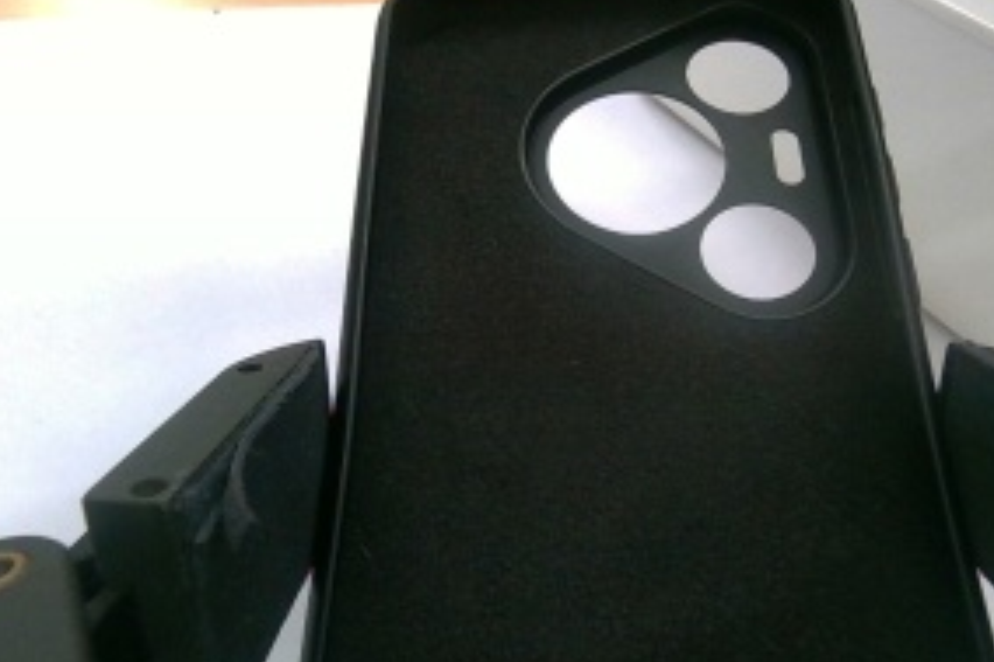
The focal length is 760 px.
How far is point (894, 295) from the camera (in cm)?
9.3
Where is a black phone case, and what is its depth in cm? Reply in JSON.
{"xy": [649, 604], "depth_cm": 8.1}
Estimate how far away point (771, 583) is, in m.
0.081
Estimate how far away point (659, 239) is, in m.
0.103
